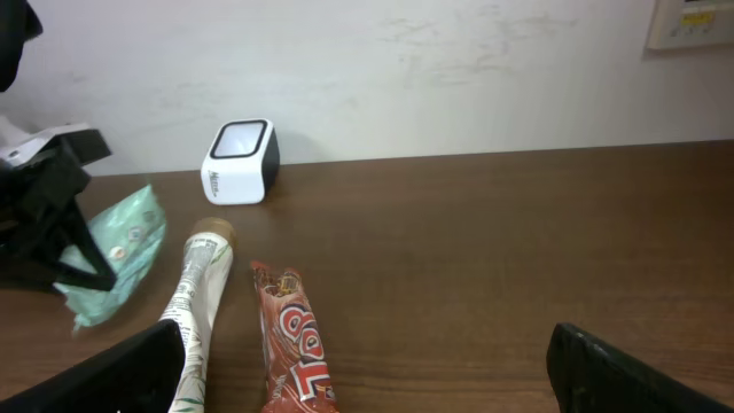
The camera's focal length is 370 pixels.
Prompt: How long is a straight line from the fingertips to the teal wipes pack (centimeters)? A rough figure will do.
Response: 25cm

